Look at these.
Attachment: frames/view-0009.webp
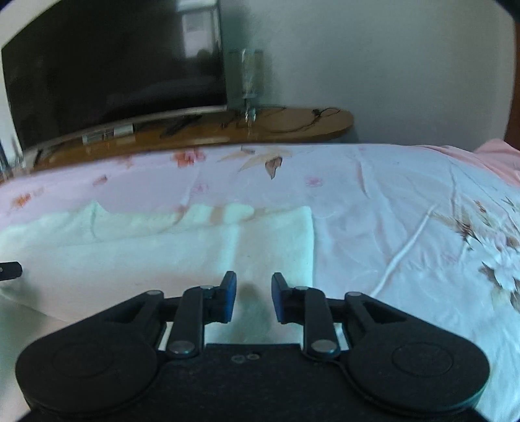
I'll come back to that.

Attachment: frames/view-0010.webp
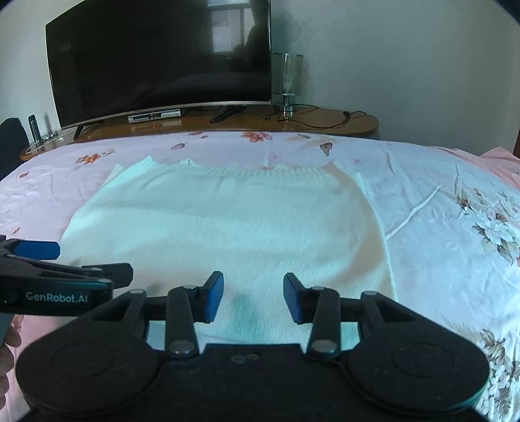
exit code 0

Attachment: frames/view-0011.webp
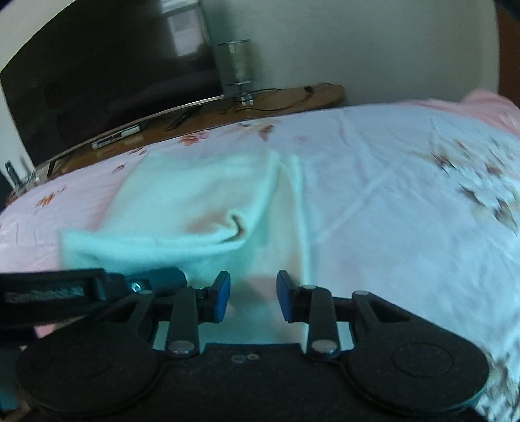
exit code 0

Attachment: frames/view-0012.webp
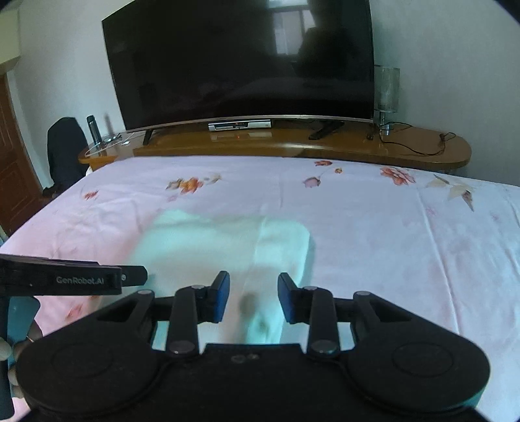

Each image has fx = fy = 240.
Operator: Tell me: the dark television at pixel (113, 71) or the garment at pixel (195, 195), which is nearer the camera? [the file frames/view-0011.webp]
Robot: The garment.
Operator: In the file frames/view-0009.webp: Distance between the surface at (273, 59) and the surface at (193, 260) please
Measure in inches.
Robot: 39.6 inches.
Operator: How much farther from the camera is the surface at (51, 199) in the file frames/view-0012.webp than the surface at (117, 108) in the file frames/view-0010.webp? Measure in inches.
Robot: 28.9 inches.
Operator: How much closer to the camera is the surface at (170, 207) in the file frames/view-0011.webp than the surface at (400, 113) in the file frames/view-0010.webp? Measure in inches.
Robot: 32.0 inches.
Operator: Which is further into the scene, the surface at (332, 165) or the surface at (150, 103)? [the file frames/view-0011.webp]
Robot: The surface at (150, 103).
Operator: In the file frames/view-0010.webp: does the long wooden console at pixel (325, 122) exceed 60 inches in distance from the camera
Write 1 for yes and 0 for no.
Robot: 0
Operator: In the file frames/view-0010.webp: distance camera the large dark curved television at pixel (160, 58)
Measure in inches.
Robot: 31.7 inches.
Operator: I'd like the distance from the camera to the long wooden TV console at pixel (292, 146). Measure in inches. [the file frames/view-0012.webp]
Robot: 31.1 inches.
